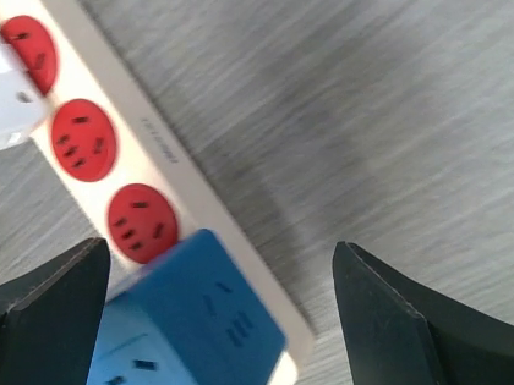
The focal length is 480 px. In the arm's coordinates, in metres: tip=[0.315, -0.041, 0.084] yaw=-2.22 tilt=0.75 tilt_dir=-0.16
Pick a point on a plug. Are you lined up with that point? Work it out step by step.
Plug: pixel (190, 345)
Spot straight below the gripper: (286, 203)
Error right in the image ≈ -0.003 m
Error up in the image ≈ -0.026 m
Image right, in the arm's axes = (cos(yaw), sin(yaw)) = (cos(-2.22), sin(-2.22)) = (-0.605, -0.797)
Image up, in the arm's axes = (-sin(yaw), cos(yaw)) = (0.797, -0.605)
Move = error right × image right + error up × image up = -0.003 × (-0.605, -0.797) + (-0.026) × (0.797, -0.605) = (-0.019, 0.018) m
New position = tip + move = (0.315, -0.041) + (-0.019, 0.018) = (0.296, -0.023) m
Length of the move = √((-0.019)² + 0.018²) = 0.026 m
Lined up (within 0.02 m)? 0.026 ≥ 0.02, so no
